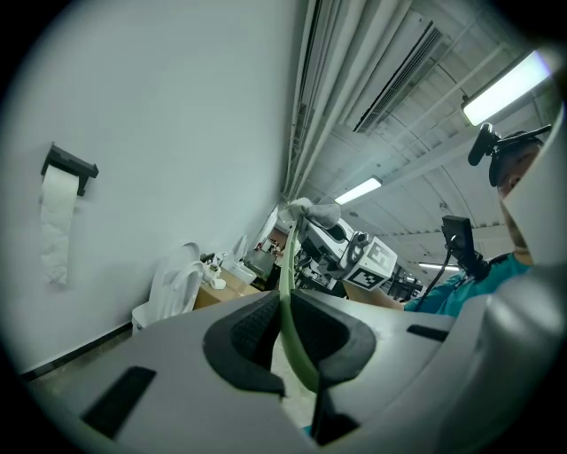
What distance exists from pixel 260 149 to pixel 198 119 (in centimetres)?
88.1

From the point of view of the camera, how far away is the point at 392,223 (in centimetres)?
251.5

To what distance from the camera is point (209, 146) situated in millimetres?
665

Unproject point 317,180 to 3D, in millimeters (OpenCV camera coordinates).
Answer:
(753, -1034, 2860)

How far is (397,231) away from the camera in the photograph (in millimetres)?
2658

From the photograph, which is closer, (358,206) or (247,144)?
(247,144)

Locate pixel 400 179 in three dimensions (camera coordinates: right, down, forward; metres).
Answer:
(1.618, -0.652, 1.451)

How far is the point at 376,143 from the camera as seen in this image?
133.3 centimetres

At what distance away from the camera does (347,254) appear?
0.778ft

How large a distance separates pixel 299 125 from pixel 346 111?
0.682 meters

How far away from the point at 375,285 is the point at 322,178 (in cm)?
279.1

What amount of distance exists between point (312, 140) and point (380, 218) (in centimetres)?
228.7

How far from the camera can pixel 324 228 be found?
0.853ft

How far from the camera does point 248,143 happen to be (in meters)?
1.033

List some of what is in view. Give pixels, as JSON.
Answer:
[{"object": "green handle", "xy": [289, 275]}]

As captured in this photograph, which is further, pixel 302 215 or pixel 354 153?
pixel 354 153

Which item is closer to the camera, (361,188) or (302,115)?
(302,115)

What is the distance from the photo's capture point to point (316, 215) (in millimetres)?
250
